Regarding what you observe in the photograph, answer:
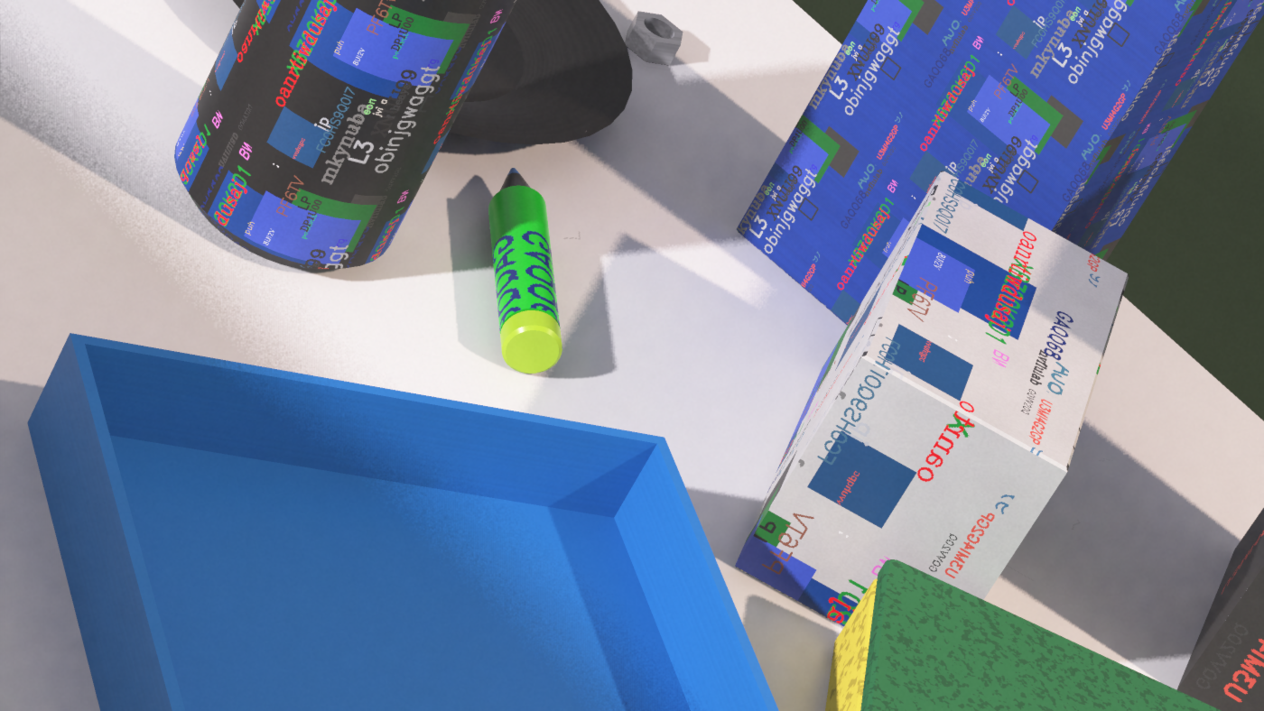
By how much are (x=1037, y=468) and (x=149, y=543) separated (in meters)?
0.24

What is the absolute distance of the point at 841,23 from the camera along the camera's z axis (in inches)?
121.94

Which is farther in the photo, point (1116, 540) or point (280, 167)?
point (1116, 540)

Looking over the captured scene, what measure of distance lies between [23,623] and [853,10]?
7.219 feet

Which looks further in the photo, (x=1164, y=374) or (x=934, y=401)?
(x=1164, y=374)

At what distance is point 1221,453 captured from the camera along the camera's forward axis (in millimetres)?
1283

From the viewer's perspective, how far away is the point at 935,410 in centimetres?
107.9

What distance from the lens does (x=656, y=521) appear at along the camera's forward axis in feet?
3.56

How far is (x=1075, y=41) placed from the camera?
117.5 centimetres

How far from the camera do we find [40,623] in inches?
38.27

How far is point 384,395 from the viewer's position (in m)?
1.05

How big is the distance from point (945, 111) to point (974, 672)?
205 millimetres

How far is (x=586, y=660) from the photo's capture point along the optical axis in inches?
41.33

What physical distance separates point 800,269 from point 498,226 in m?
0.11

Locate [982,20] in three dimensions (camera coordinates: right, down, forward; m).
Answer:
(0.101, -0.097, 1.190)

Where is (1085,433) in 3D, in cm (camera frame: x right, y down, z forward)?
(13.8, 2.4, 125.6)

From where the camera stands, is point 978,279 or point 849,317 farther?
point 849,317

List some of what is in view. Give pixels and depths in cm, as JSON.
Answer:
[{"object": "nut", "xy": [654, 38], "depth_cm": 131.1}, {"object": "marker", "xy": [524, 277], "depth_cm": 115.3}]
